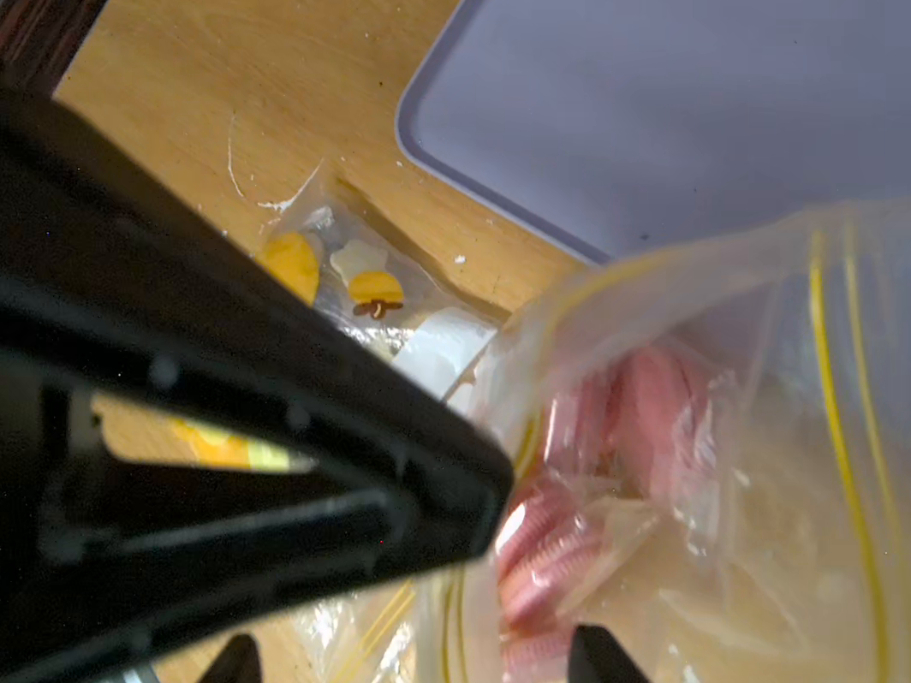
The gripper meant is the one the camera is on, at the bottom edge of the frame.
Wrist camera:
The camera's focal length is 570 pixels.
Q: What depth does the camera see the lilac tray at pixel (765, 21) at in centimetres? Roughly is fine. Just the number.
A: 27
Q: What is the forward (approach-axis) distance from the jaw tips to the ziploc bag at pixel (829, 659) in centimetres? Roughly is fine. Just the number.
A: 8
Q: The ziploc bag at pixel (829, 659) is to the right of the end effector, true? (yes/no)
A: Yes
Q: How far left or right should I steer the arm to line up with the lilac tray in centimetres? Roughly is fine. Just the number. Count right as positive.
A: 17
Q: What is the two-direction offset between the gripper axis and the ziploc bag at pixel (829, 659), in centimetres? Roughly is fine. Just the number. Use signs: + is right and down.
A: 15, 10
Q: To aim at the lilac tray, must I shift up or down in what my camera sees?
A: up
